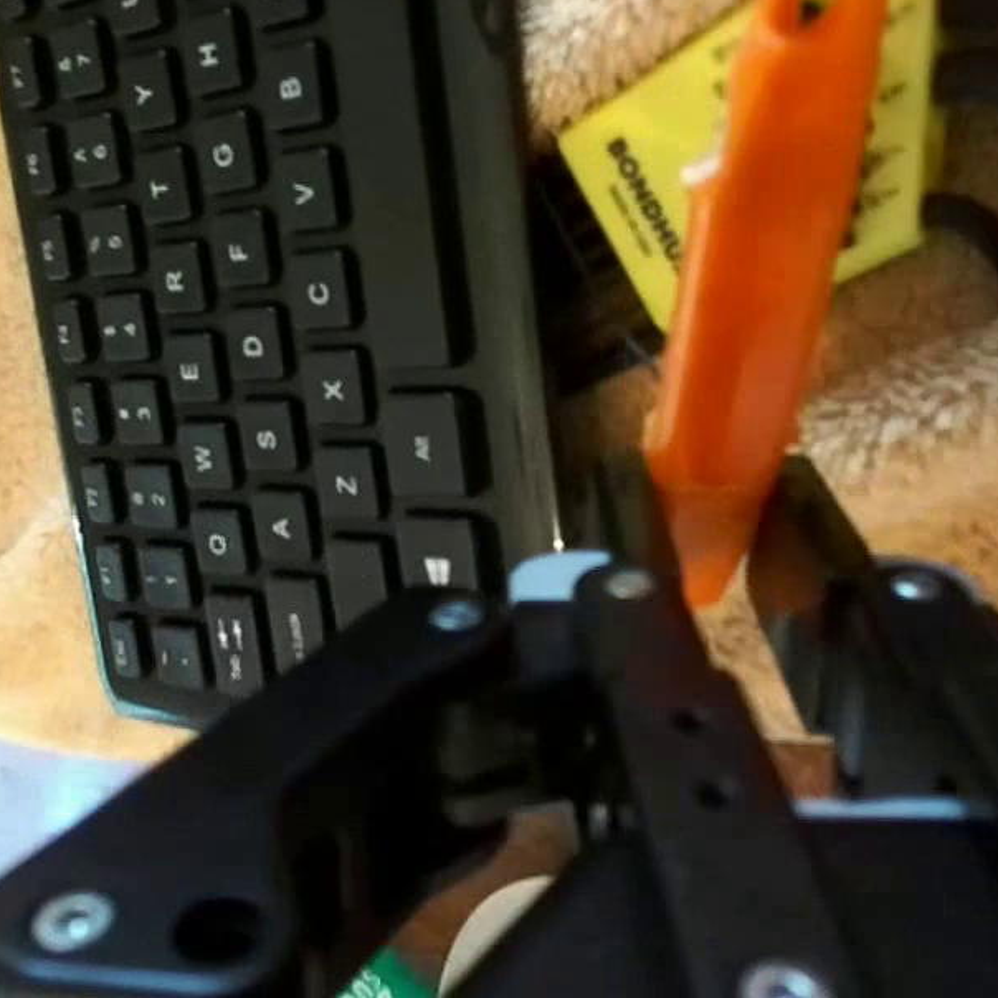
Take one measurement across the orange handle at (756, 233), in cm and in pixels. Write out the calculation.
True size ~ 1.6 cm
Opposite edges: (689, 219), (836, 251)
Apparent size = sqrt((836 - 689)**2 + (251 - 219)**2) = 150 px
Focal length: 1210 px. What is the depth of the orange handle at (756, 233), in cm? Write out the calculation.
Depth = focal length * true size / apparent size = 1210 * 1.6 / 150 = 12.9 cm
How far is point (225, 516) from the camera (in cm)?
25.4
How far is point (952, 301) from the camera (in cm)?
19.5
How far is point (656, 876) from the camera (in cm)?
8.0
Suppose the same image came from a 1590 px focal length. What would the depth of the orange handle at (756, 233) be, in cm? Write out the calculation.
Depth = focal length * true size / apparent size = 1590 * 1.6 / 150 = 17.0 cm
